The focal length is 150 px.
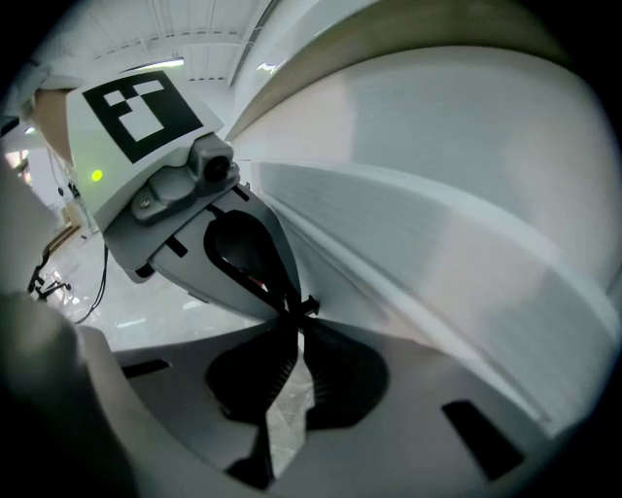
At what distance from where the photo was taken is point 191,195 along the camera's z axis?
0.07m

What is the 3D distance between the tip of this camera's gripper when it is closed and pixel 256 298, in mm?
36

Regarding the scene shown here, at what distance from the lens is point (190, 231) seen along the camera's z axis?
0.07m

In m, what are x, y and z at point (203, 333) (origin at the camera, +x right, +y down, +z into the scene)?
(-0.492, 0.411, 0.553)

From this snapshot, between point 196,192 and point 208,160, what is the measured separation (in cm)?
2.2

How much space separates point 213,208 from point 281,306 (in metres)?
0.09

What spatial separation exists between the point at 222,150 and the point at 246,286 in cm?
8.4

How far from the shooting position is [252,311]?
88mm

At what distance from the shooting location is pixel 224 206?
9.4cm

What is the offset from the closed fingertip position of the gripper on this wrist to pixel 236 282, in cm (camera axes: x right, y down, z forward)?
(-3.7, -3.1, -2.2)

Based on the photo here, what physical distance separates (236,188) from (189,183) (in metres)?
0.04

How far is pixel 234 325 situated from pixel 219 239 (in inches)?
26.15

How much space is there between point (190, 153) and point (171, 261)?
63mm

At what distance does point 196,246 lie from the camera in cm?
7.5

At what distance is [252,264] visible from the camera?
128mm

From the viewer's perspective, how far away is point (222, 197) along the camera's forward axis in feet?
0.31

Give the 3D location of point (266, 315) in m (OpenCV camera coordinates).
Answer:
(-0.028, 0.048, 0.094)

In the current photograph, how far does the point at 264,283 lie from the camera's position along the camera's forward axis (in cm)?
13.3

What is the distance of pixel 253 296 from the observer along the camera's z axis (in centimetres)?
9.0

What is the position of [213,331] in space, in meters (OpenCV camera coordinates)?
(-0.440, 0.397, 0.566)
